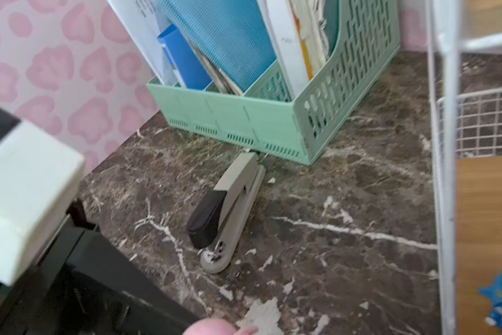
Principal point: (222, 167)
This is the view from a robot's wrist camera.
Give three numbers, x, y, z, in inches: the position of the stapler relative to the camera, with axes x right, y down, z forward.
-0.4, 2.2, 14.9
